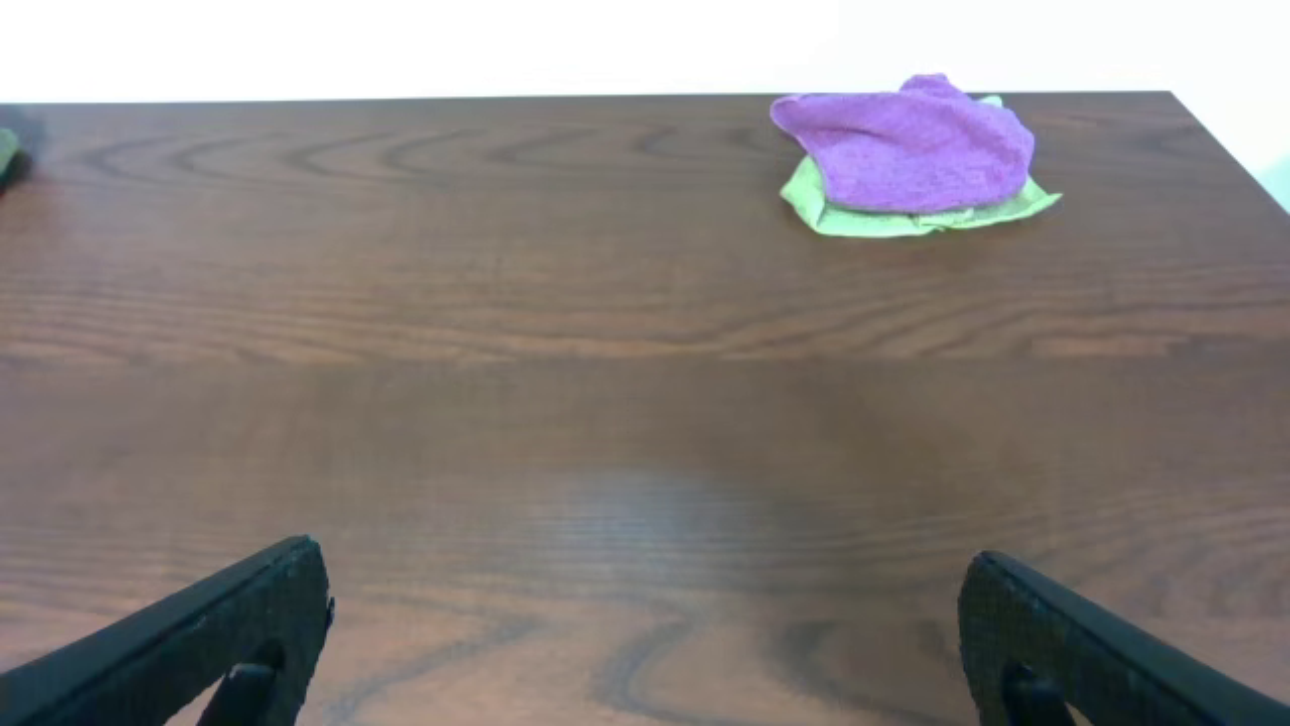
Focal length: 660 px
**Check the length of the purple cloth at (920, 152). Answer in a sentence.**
I'd guess 170 millimeters.

